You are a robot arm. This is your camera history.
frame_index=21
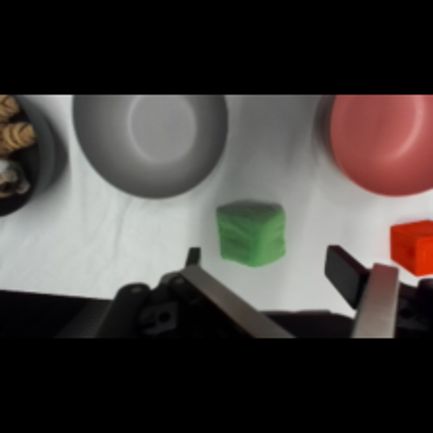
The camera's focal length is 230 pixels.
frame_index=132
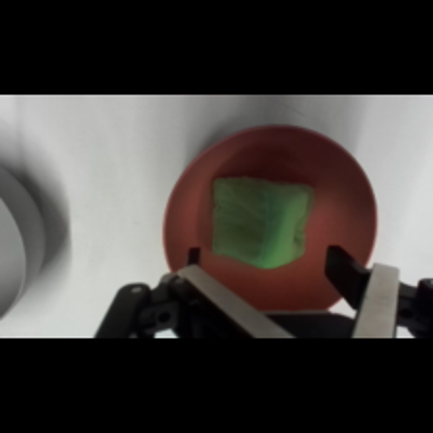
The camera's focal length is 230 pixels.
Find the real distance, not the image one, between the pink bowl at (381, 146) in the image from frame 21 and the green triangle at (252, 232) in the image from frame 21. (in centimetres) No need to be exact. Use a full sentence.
The actual distance between the pink bowl at (381, 146) in the image from frame 21 and the green triangle at (252, 232) in the image from frame 21 is close to 21 centimetres.

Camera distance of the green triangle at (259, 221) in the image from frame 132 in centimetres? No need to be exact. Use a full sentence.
The camera is separated from the green triangle at (259, 221) in the image from frame 132 by 21 centimetres.

